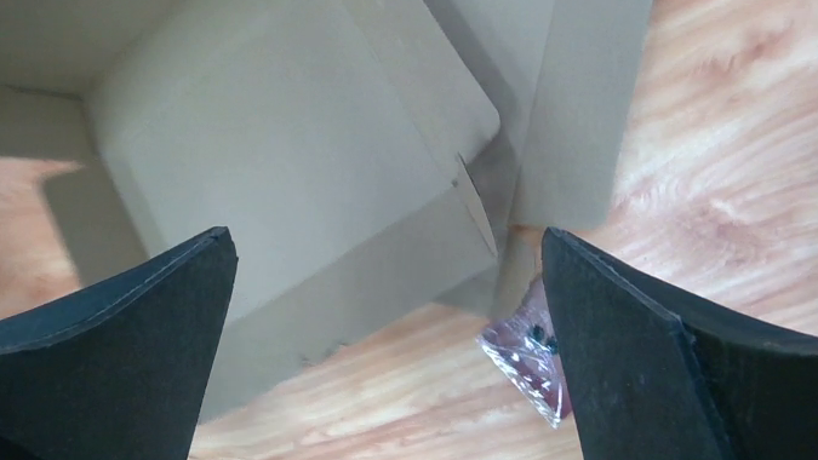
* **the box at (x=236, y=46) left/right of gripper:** left
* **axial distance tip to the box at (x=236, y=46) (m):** 0.259
